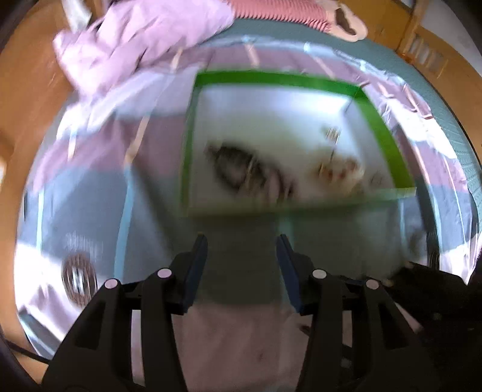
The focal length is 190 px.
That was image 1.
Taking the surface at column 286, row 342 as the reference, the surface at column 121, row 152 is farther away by 8.3cm.
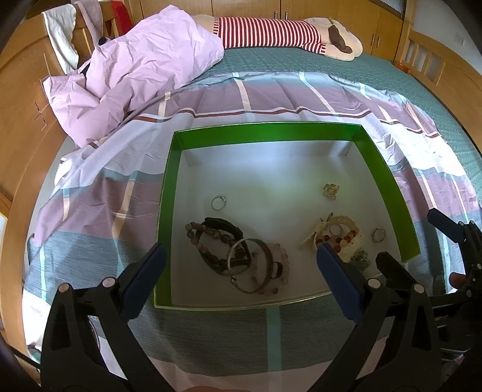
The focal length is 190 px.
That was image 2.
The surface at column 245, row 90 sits 40.3cm from the camera.
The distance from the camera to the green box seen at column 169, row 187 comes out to 19.1cm.
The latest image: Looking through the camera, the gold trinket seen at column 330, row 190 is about 24.0cm away.
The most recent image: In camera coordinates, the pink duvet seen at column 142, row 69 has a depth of 35.0cm.
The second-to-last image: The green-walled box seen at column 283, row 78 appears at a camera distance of 23.6cm.
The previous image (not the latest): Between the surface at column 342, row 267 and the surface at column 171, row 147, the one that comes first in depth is the surface at column 342, row 267.
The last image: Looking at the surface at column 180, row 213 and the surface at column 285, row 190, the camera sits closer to the surface at column 180, row 213.
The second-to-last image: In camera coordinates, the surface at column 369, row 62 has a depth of 46.9cm.
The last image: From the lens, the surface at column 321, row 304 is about 17.1cm away.
